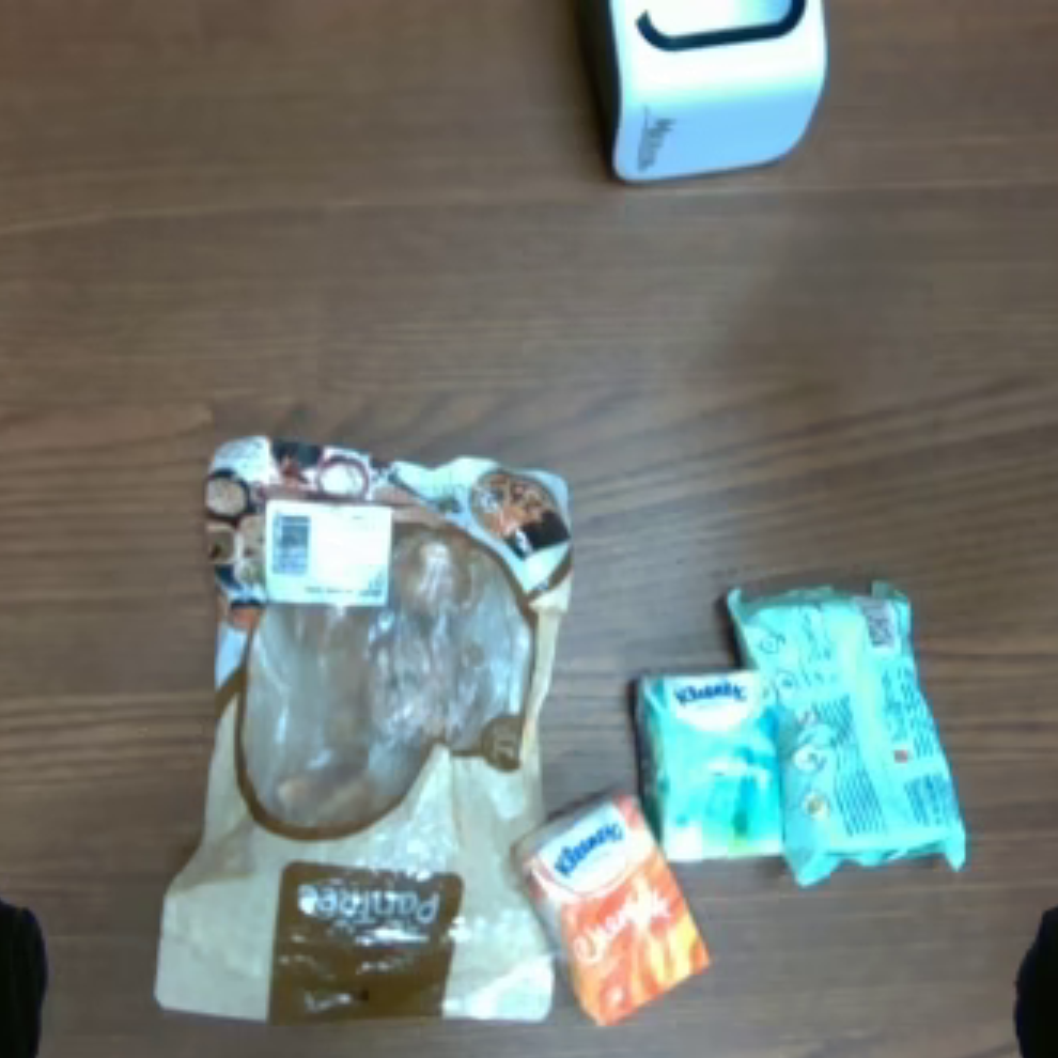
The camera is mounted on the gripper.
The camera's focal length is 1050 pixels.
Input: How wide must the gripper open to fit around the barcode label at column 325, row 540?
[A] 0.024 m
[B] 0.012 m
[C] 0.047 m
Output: [C]
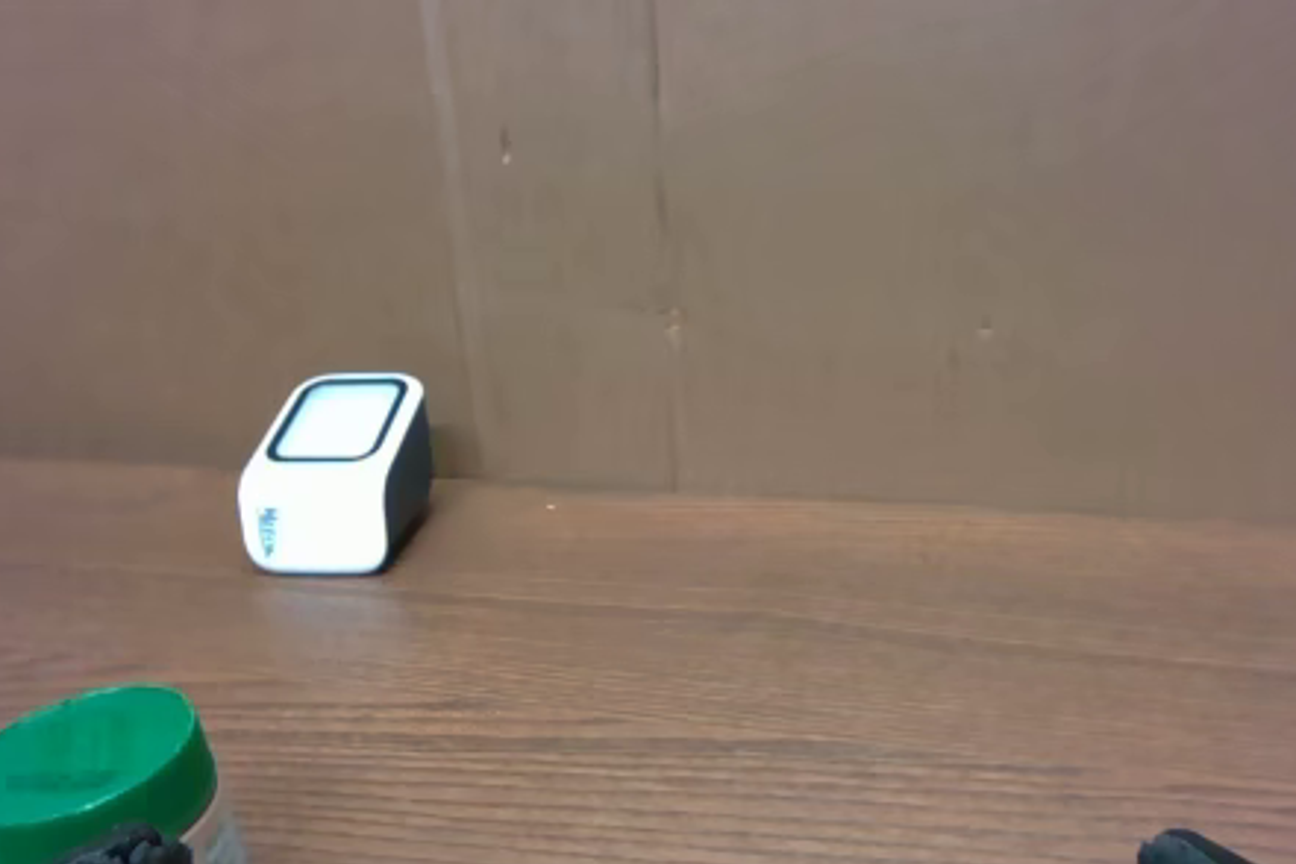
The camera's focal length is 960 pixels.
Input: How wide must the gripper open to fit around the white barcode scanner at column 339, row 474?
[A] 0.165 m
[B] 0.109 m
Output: [B]
